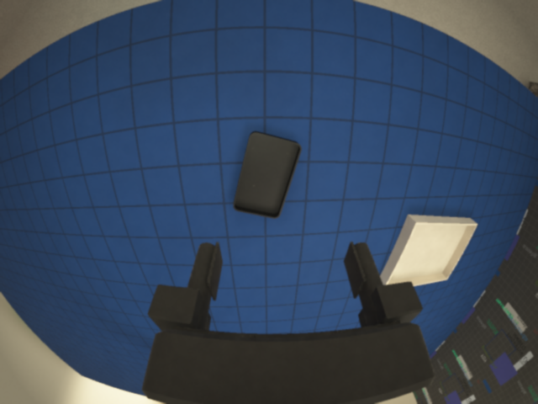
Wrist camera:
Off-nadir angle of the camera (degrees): 27°
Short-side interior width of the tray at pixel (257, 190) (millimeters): 48 mm
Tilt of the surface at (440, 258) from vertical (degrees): 90°
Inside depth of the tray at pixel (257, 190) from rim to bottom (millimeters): 8 mm
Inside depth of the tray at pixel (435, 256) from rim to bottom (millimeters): 18 mm
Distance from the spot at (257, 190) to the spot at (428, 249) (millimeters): 290 mm
